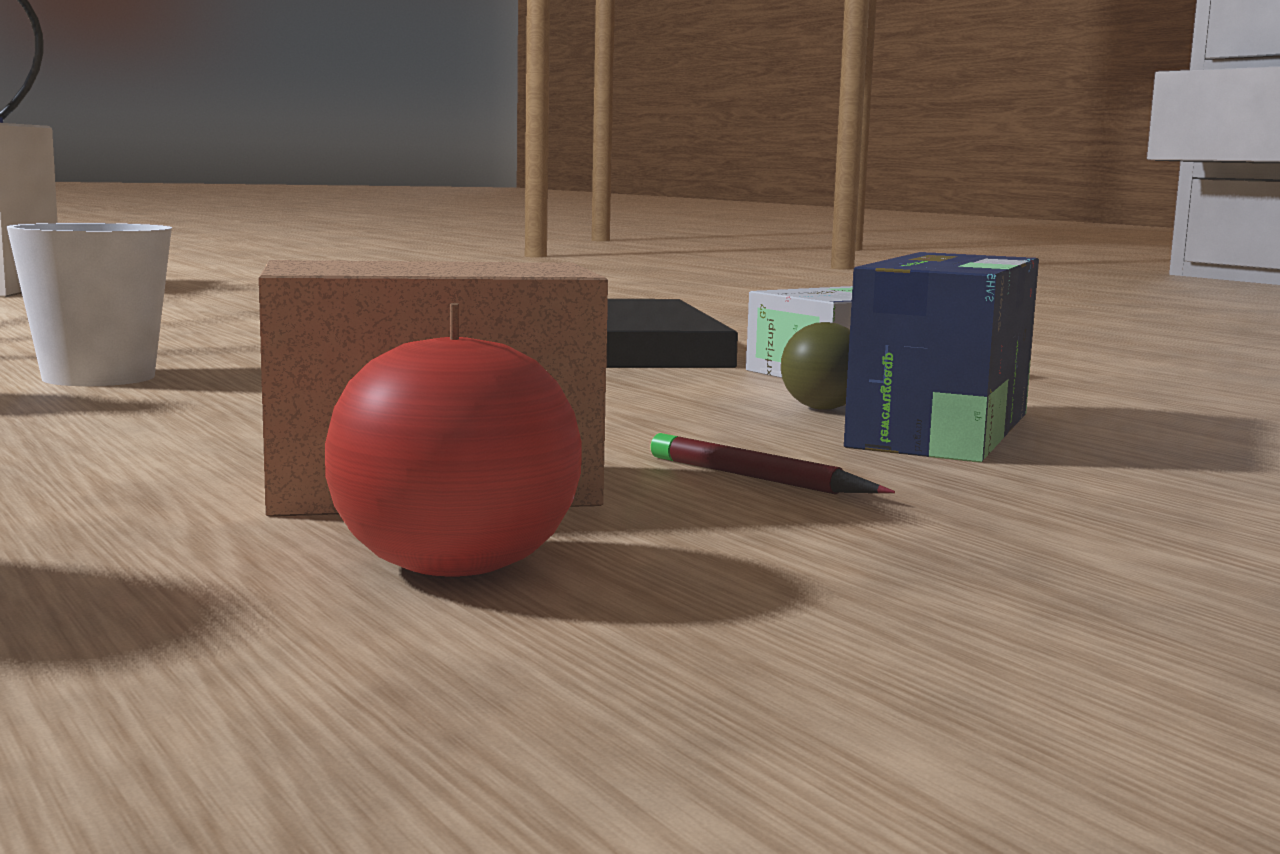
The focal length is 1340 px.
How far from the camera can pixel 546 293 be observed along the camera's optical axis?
454 mm

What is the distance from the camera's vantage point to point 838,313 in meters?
0.733

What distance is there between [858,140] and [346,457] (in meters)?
1.299

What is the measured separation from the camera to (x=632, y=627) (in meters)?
0.351

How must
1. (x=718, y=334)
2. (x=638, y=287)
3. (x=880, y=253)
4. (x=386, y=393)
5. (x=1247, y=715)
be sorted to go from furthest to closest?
(x=880, y=253)
(x=638, y=287)
(x=718, y=334)
(x=386, y=393)
(x=1247, y=715)

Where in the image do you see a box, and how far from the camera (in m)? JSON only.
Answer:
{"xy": [939, 353], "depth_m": 0.559}

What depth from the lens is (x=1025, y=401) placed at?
2.182 ft

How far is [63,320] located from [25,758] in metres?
0.455

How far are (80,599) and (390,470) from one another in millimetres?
91

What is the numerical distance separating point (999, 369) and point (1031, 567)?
0.180m

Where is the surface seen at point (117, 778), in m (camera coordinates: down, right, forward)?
(0.068, -0.101, 0.260)

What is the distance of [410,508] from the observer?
1.177 ft

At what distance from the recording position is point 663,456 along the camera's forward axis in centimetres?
54.7

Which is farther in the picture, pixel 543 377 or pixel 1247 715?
pixel 543 377

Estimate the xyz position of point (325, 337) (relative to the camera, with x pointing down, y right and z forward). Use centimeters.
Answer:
(-2.9, -10.3, 44.1)

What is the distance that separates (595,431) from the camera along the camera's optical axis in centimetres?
46.8

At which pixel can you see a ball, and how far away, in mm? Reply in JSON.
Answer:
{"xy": [817, 365], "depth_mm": 650}

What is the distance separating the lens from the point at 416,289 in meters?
0.445

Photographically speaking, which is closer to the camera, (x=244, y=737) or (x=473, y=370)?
(x=244, y=737)
